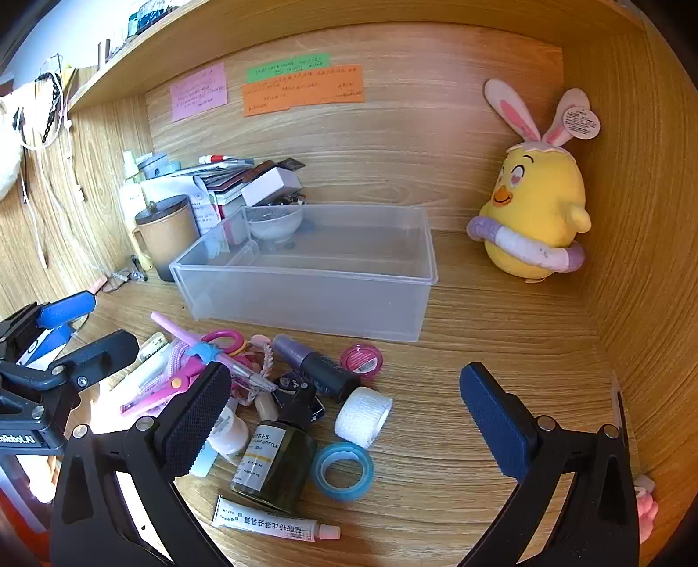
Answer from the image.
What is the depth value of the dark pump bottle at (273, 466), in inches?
Around 4.7 in
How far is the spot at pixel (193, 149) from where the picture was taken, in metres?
Around 0.429 m
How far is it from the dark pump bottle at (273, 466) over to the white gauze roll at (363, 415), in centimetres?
Around 6.2 cm
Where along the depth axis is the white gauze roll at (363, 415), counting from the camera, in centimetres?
Around 15.0 cm
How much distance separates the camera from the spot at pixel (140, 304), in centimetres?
Around 31.3 cm
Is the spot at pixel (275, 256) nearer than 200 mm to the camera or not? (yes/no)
No
